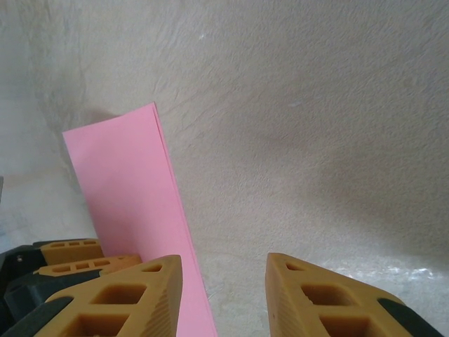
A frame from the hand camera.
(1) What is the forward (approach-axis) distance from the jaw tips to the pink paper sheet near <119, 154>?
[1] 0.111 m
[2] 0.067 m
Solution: [1]
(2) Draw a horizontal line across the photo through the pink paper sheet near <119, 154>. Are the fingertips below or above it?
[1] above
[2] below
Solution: [2]
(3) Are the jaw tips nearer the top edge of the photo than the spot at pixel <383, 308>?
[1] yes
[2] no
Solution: [1]
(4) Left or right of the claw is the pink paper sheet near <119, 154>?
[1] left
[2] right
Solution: [1]
